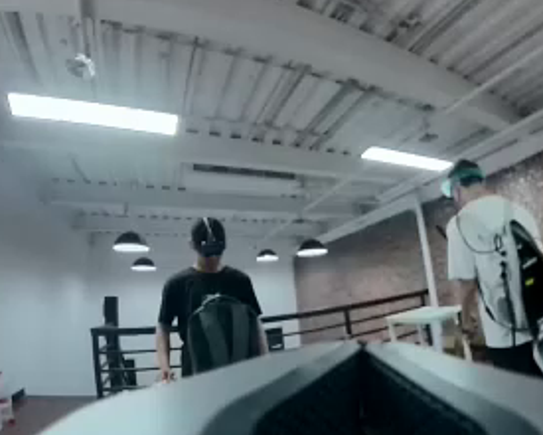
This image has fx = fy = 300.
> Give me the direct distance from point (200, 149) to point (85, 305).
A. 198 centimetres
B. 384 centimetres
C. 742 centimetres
B.
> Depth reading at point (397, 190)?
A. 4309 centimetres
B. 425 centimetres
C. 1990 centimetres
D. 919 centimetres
B.
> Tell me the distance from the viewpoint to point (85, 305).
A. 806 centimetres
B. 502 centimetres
B.
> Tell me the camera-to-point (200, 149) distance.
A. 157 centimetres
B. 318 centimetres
B.
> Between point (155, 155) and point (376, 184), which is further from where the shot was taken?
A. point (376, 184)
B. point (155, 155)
A.
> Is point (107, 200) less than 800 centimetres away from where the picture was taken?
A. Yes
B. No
A.
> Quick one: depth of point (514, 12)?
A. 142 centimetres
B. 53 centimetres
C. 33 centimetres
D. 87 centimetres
A.
